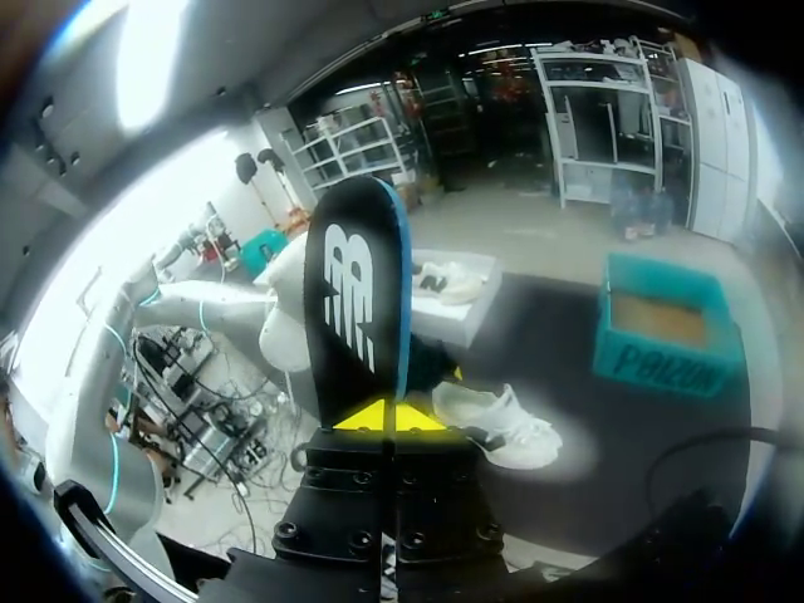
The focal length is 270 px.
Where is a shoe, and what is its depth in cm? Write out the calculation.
Position in the image: (450, 283)
Opposite edges: (449, 263), (449, 304)
Span in the image = 304 - 263 = 41 px
Actual span ~ 13.0 cm
Distance = focal length * actual span / span in the image = 270 * 13.0 / 41 = 85.6 cm
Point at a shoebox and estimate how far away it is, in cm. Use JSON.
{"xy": [436, 320], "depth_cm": 68.5}
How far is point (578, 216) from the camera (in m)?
2.184
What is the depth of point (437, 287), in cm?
82.6
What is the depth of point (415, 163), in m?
3.244
